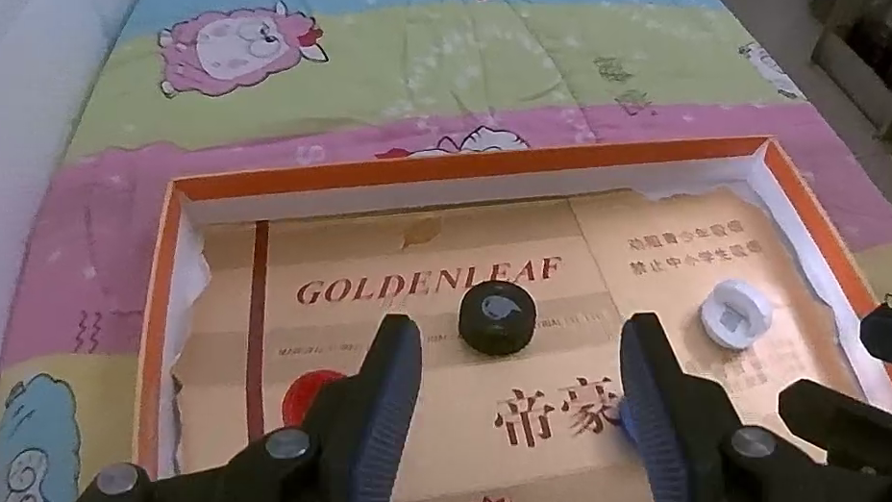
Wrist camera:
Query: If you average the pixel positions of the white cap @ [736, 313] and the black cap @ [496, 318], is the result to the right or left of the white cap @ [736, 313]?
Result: left
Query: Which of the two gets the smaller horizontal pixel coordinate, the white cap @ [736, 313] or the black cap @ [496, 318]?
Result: the black cap
